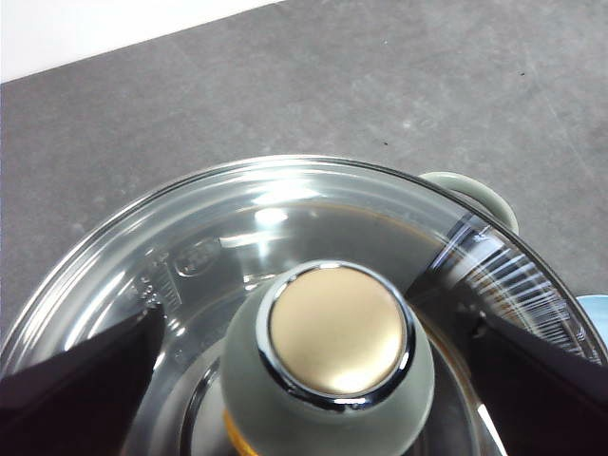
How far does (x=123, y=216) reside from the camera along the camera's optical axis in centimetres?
21.3

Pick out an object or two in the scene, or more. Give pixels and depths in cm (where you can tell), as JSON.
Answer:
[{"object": "glass lid", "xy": [286, 214]}, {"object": "knob", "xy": [332, 328], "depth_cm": 12.7}]

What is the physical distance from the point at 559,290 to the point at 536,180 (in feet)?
0.874

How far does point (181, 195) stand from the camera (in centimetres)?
22.2

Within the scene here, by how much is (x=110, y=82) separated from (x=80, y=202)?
16.6cm

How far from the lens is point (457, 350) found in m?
0.239

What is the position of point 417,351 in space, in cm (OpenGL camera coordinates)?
(3.5, -4.0, -14.1)

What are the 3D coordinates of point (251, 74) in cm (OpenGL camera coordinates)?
(-6.8, 17.7, -49.5)

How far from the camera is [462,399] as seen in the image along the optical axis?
23.9cm

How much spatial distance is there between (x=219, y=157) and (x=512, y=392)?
36.1cm

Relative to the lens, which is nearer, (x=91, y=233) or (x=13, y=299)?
(x=91, y=233)

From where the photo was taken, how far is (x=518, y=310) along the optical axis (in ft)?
0.671

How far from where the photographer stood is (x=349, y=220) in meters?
0.238

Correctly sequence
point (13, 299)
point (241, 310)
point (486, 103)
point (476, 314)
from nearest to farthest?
point (476, 314)
point (241, 310)
point (13, 299)
point (486, 103)

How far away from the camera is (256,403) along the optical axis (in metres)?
0.133

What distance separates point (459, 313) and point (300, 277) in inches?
1.97

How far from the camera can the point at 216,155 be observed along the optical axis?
420 millimetres

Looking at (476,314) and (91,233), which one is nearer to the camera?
(476,314)
